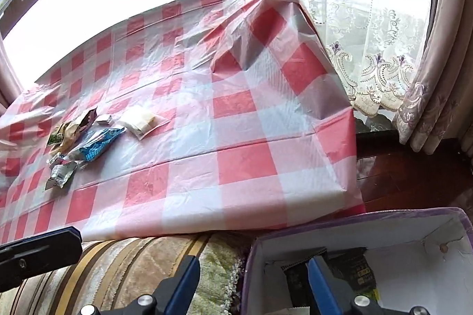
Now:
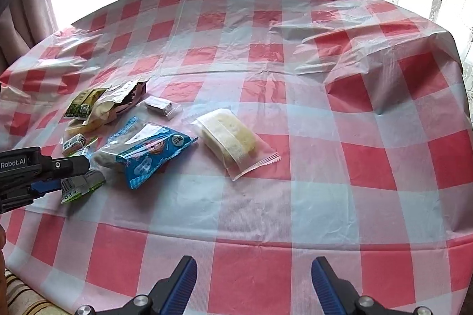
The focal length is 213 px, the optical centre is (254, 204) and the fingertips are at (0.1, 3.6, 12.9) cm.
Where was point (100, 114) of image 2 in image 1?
[70, 136]
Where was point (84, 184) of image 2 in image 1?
[65, 174]
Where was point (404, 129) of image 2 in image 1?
[263, 70]
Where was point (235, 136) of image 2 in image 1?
[141, 118]
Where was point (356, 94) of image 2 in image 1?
[229, 64]
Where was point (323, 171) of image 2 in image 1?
[196, 118]
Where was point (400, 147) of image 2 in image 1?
[261, 83]
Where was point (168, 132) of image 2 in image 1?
[107, 129]
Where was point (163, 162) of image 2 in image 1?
[105, 144]
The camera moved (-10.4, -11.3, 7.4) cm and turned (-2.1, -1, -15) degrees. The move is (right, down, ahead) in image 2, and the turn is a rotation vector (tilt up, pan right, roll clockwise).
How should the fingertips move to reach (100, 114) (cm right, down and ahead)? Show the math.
In image 1: (70, 136)
Lens distortion: too large to triangulate
Estimated depth: about 19.9 cm
Right of the camera: about -19.4 cm
Down from the camera: about -11.4 cm
Offset = (right, down, depth) - fingertips = (-19.4, -11.4, 19.9) - (0.1, 3.6, 12.9) = (-19.5, -15.0, 7.0) cm
Would closing now pinch that exact spot? no
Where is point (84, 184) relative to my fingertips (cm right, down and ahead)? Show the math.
In image 1: (65, 174)
Lens distortion: too large to triangulate
Estimated depth: about 16.3 cm
Right of the camera: about -17.0 cm
Down from the camera: about -2.0 cm
Offset = (right, down, depth) - fingertips = (-17.0, -2.0, 16.3) - (0.1, 3.6, 12.9) = (-17.1, -5.6, 3.4) cm
Would closing now pinch that exact spot? no
